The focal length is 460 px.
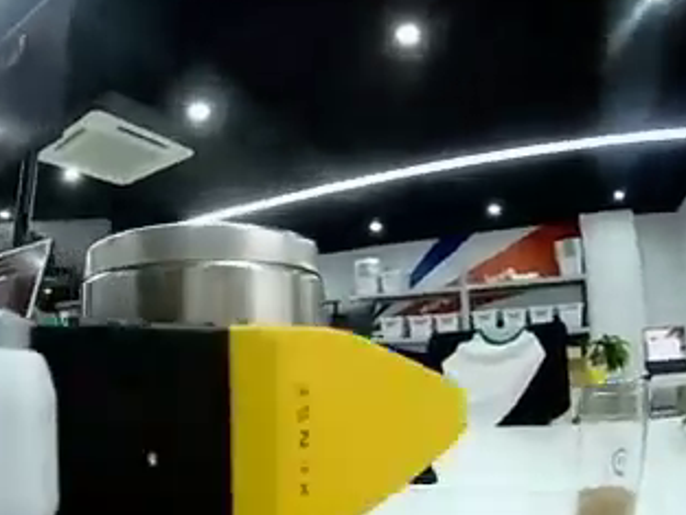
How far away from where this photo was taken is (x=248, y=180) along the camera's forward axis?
4478 millimetres

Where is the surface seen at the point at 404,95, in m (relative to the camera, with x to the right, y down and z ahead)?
(0.522, -1.227, 3.384)

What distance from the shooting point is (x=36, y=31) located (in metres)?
0.657

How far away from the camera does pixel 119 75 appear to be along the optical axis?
2657 mm

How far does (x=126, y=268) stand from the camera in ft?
0.244

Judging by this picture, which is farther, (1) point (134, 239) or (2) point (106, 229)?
(2) point (106, 229)

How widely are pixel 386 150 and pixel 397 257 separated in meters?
1.876

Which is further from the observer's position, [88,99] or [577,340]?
[577,340]

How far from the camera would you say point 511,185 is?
499.4 centimetres

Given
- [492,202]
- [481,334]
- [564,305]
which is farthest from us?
[492,202]

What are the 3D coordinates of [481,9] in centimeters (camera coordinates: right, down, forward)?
(95.5, -151.9, 250.2)

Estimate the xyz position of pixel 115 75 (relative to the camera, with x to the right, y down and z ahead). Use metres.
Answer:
(-1.418, -1.270, 2.648)

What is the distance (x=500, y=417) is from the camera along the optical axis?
3.501 ft

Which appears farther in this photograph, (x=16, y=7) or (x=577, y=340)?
(x=577, y=340)

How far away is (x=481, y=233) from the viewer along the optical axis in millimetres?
5385

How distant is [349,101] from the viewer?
341.6 cm

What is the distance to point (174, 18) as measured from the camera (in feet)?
7.566

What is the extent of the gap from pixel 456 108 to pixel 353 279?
277.4cm

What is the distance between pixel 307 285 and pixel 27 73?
85.6cm

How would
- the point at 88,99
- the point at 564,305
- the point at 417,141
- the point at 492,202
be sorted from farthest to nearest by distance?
the point at 492,202, the point at 564,305, the point at 417,141, the point at 88,99

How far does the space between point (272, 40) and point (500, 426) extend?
8.196ft

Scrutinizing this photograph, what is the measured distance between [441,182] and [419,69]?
6.758ft

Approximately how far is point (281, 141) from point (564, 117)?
8.340ft
